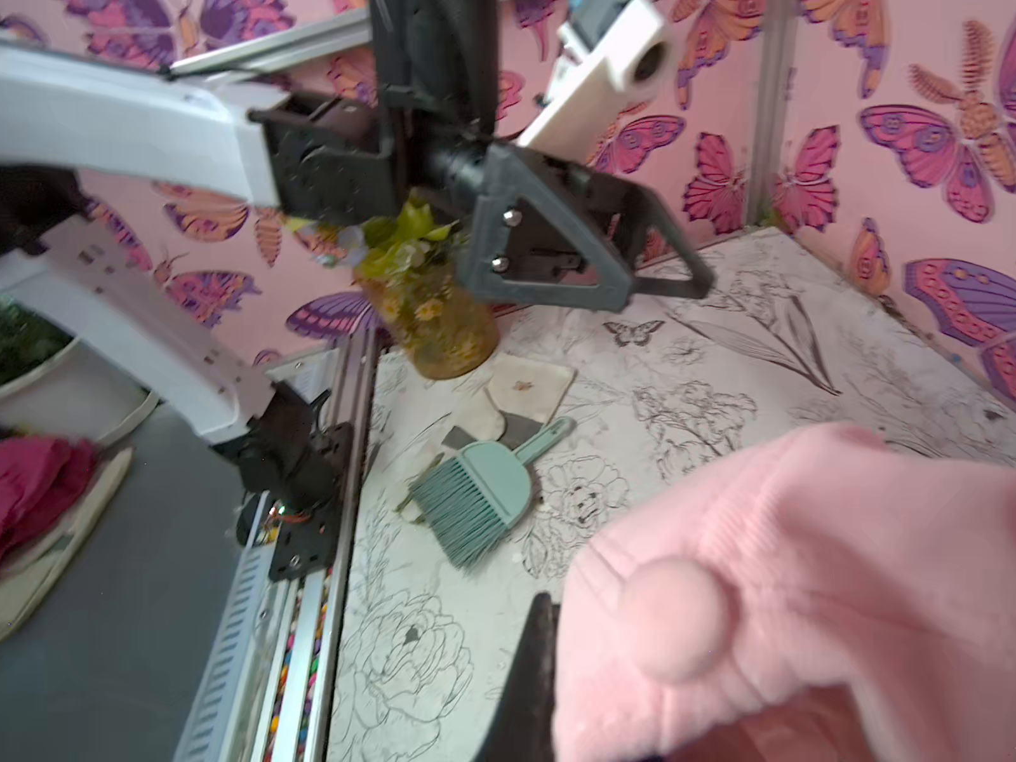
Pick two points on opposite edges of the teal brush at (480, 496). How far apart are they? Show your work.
Physical size ~ 15.6 cm
Endpoints: (433, 530), (553, 445)
Apparent size = sqrt((553 - 433)**2 + (530 - 445)**2) = 147 px
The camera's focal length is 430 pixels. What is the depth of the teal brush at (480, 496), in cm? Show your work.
Distance from the camera = focal length * physical size / apparent size = 430 * 15.6 / 147 = 45.6 cm
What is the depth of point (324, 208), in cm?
26.7
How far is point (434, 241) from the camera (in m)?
0.539
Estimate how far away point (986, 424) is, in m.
0.429
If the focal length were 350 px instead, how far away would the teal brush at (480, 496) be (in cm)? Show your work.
Distance from the camera = focal length * physical size / apparent size = 350 * 15.6 / 147 = 37.1 cm
